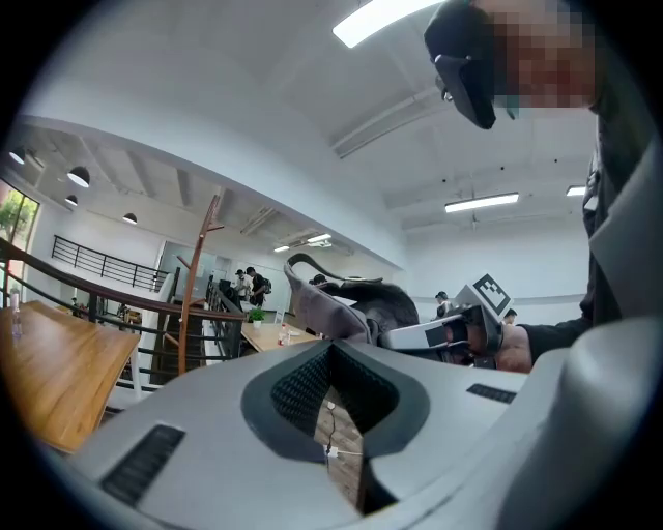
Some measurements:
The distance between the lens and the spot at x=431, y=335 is 0.14 m.
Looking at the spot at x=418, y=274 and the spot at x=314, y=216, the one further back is the spot at x=418, y=274.
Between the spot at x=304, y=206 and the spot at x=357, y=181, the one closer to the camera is the spot at x=304, y=206.
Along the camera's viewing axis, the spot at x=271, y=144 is 1.49 m out.
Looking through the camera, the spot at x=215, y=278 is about 5.94 m away.
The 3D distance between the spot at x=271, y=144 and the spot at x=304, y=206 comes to 0.84 m.
